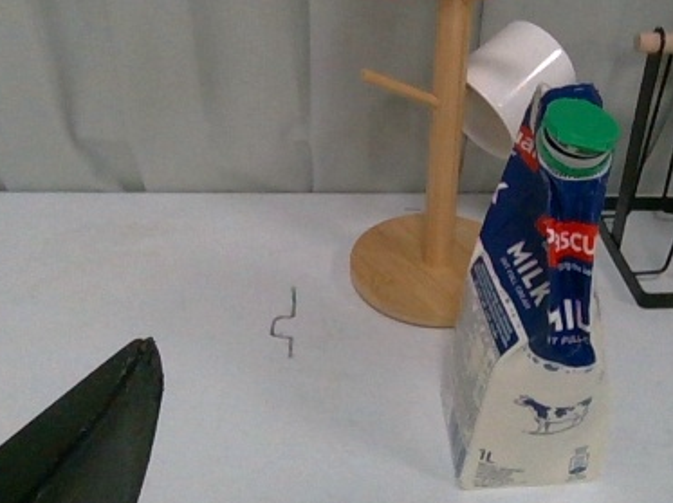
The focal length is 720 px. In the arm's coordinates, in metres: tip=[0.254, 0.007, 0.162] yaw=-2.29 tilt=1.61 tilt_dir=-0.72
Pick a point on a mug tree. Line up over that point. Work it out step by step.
Mug tree: pixel (441, 112)
Where the gripper would land: below the picture
Offset right in the picture ≈ 0.036 m
Offset up in the picture ≈ 0.347 m
Picture right, in the arm's axes = (cos(yaw), sin(yaw)) = (cos(-2.29), sin(-2.29)) = (-0.659, -0.752)
Picture up, in the arm's axes = (-sin(yaw), cos(yaw)) = (0.752, -0.659)
Move = offset right × picture right + offset up × picture up = 0.036 × (-0.659, -0.752) + 0.347 × (0.752, -0.659) = (0.237, -0.256) m
Goal = tip + move = (0.254, 0.007) + (0.237, -0.256) = (0.491, -0.249) m
Length of the move = √(0.237² + (-0.256)²) = 0.349 m
Lined up before moving (within 0.02 m)? 0.349 ≥ 0.02, so no
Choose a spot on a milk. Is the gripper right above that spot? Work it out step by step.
Milk: pixel (531, 329)
Where the gripper would land: below the picture
Offset right in the picture ≈ 0.063 m
Offset up in the picture ≈ 0.169 m
Picture right, in the arm's axes = (cos(yaw), sin(yaw)) = (cos(-2.29), sin(-2.29)) = (-0.659, -0.752)
Picture up, in the arm's axes = (-sin(yaw), cos(yaw)) = (0.752, -0.659)
Move = offset right × picture right + offset up × picture up = 0.063 × (-0.659, -0.752) + 0.169 × (0.752, -0.659) = (0.086, -0.159) m
Goal = tip + move = (0.254, 0.007) + (0.086, -0.159) = (0.340, -0.152) m
Length of the move = √(0.086² + (-0.159)²) = 0.181 m
Lined up (within 0.02 m)? 0.181 ≥ 0.02, so no
